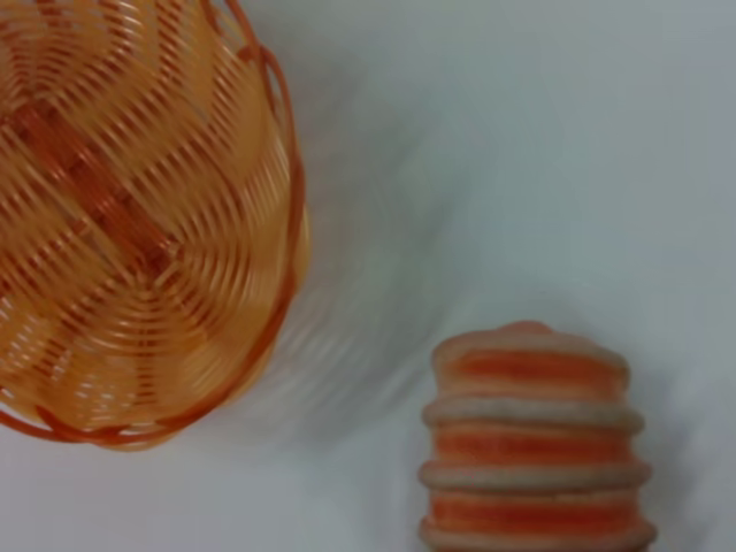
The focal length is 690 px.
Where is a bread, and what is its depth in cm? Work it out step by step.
Position in the image: (535, 450)
Edge pixels: (431, 437), (634, 437)
Size in the image = 634 - 431 = 203 px
Actual size ~ 5.2 cm
Distance from the camera = focal length * actual size / size in the image = 690 * 5.2 / 203 = 17.7 cm
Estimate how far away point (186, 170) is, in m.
0.221
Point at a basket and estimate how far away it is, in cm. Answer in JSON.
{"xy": [128, 220], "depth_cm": 21.9}
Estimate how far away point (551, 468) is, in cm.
17.2
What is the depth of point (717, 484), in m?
0.198
